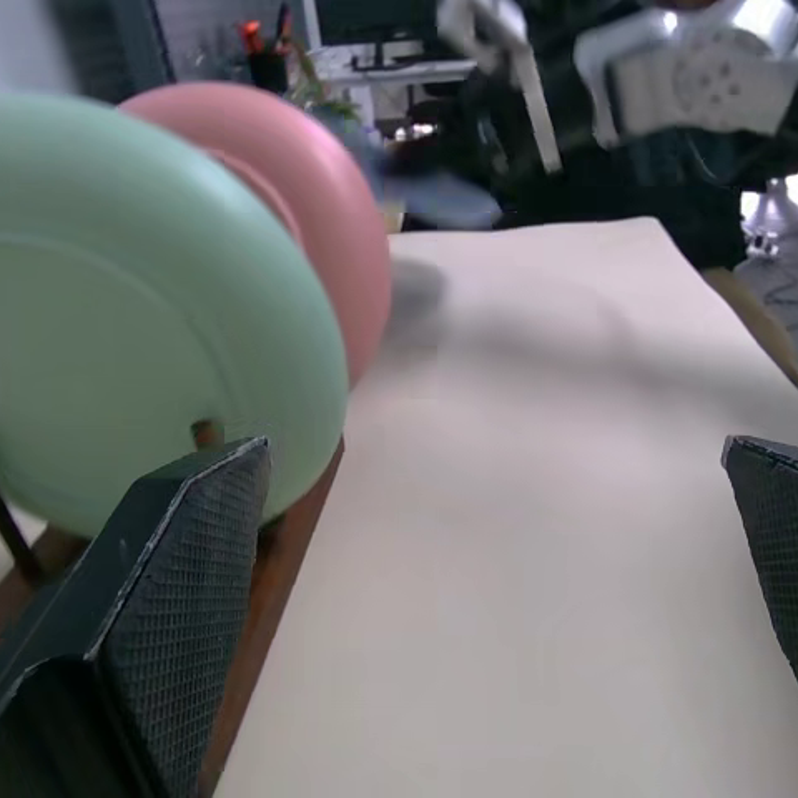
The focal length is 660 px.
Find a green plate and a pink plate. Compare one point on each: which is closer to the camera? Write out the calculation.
Green plate: at (107, 295), depth ≈ 20.1 cm
Pink plate: at (265, 140), depth ≈ 29.8 cm
Depths: 20.1 < 29.8
Answer: green plate
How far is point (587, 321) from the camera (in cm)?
48.6
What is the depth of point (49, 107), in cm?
18.0
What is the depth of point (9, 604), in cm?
25.9
